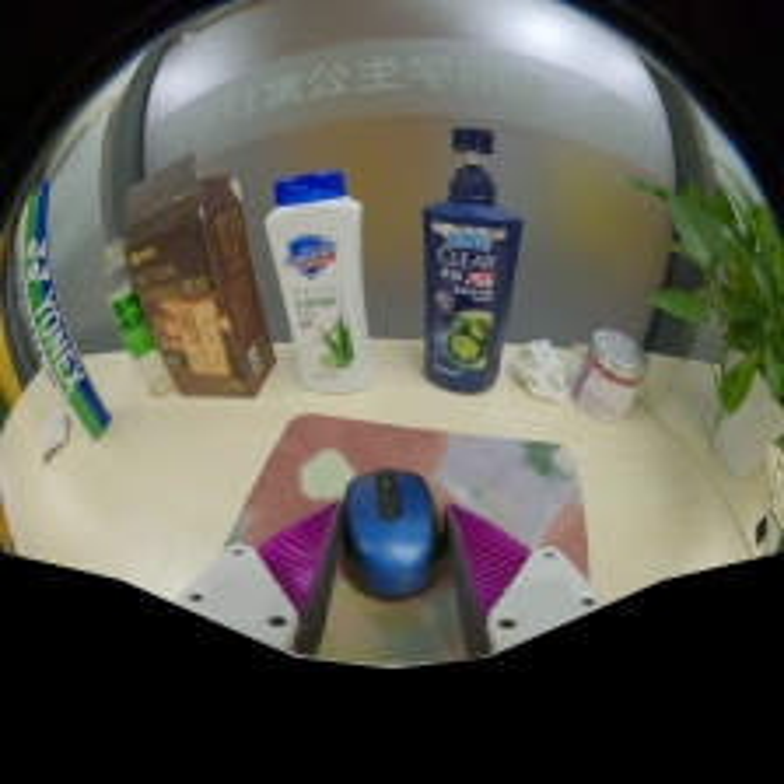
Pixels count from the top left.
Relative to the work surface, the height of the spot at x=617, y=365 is 64 mm.
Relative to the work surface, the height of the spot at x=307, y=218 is 170 mm.
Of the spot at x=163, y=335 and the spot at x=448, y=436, the spot at x=163, y=335 is higher.
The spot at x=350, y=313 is 85 mm above the work surface.
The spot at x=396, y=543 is 56 mm above the work surface.
